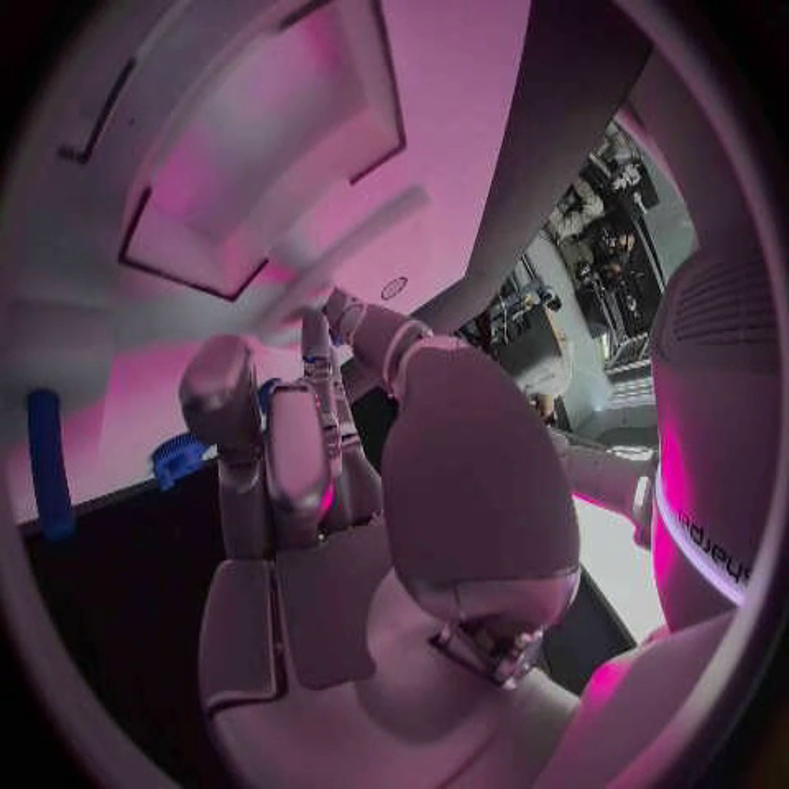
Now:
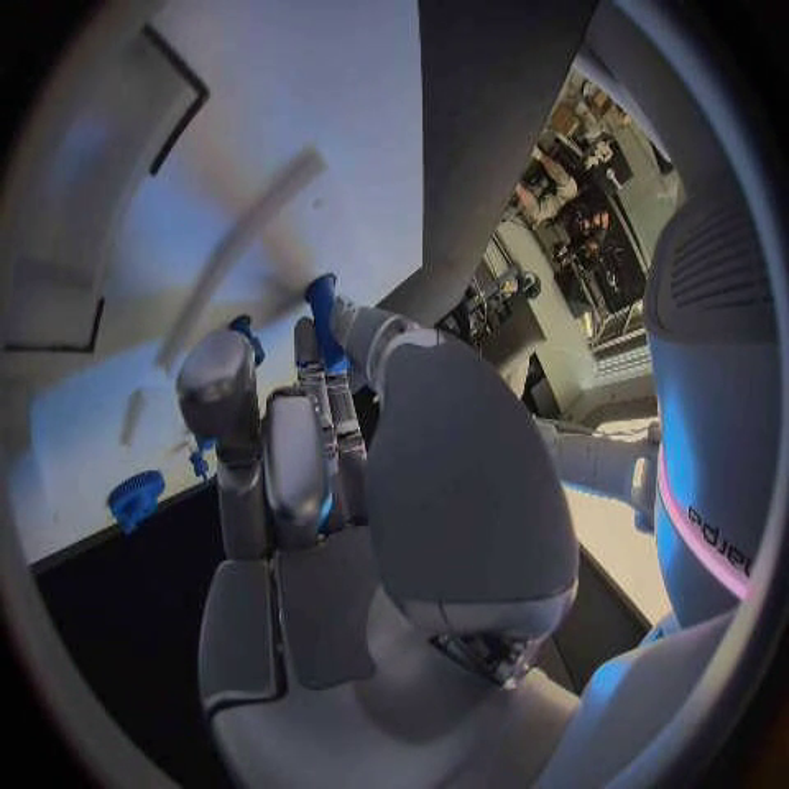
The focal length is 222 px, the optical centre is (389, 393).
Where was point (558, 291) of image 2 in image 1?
[577, 309]
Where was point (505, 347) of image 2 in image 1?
[522, 359]
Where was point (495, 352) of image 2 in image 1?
[512, 363]
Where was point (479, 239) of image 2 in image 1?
[513, 253]
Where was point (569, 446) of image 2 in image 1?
[578, 459]
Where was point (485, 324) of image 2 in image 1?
[504, 334]
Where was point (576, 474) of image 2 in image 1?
[581, 488]
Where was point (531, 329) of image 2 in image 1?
[549, 344]
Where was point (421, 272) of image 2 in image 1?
[462, 281]
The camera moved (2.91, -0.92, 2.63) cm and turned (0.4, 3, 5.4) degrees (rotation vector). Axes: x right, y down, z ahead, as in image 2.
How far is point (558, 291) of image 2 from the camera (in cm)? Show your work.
In image 1: (577, 309)
Lens distortion: too large to triangulate
Depth by eye ≈ 232.4 cm
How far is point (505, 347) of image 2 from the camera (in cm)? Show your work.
In image 1: (522, 359)
Lens distortion: too large to triangulate
Depth by eye ≈ 136.6 cm
